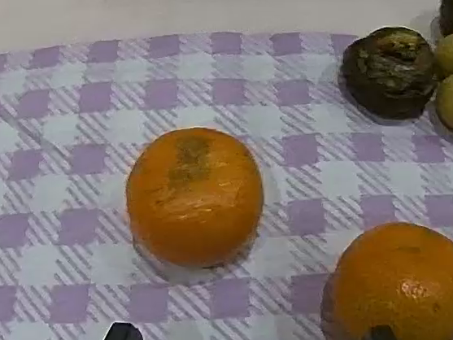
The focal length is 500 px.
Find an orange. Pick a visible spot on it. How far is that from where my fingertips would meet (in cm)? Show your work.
Where the fingertips would meet: pixel (247, 333), depth: about 13.1 cm
Orange: pixel (194, 191), depth: about 13.7 cm
Ahead = object depth - fingertip depth = 13.7 - 13.1 = 0.6 cm
Right of the fingertips: about -1.4 cm
Down from the fingertips: about -3.8 cm
Distance = sqrt(ahead^2 + right^2 + down^2) = sqrt(0.6^2 + (-1.4)^2 + (-3.8)^2) = 4.1 cm
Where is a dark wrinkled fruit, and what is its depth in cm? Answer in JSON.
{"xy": [389, 70], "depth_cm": 17.5}
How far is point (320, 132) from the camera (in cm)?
18.3
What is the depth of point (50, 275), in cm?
15.5
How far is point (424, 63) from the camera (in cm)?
17.7
